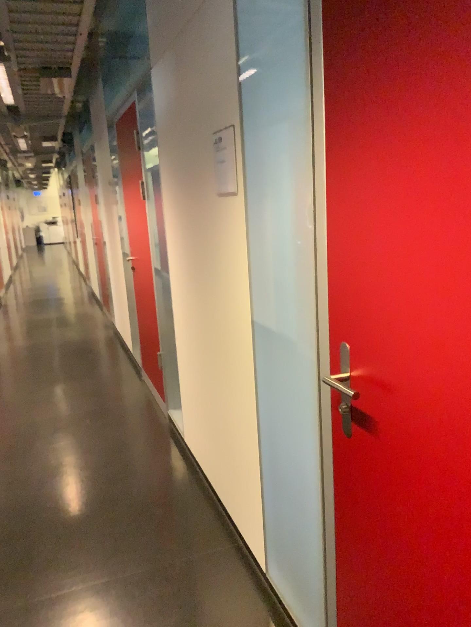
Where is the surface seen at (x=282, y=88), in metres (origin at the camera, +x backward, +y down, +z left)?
(-1.35, -0.56, -0.12)

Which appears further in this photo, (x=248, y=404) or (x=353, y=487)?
(x=248, y=404)

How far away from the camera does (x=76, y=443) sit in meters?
3.32

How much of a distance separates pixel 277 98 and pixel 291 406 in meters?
0.87

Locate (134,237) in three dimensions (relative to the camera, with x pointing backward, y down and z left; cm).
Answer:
(-395, -52, 75)

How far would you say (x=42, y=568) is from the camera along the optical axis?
7.21 feet

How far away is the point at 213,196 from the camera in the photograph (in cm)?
203

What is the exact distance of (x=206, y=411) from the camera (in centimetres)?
255

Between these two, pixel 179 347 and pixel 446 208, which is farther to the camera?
pixel 179 347

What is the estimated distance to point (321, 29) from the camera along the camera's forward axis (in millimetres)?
1138

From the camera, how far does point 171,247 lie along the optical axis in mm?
2824

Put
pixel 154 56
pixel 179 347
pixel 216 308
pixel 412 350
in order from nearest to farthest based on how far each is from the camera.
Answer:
1. pixel 412 350
2. pixel 216 308
3. pixel 154 56
4. pixel 179 347

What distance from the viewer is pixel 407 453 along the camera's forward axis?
103 cm

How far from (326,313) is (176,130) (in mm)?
1499

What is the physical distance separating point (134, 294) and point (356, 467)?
333cm

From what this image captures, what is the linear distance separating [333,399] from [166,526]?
4.75 ft

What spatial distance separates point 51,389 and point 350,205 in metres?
3.78

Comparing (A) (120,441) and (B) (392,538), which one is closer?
(B) (392,538)

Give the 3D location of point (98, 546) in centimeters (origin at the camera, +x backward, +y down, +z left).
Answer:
(-231, 105, 60)

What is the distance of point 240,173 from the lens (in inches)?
67.4

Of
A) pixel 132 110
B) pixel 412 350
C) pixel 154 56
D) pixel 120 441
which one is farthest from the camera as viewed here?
pixel 132 110

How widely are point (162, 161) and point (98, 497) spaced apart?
1759 mm

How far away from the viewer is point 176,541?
2312 mm
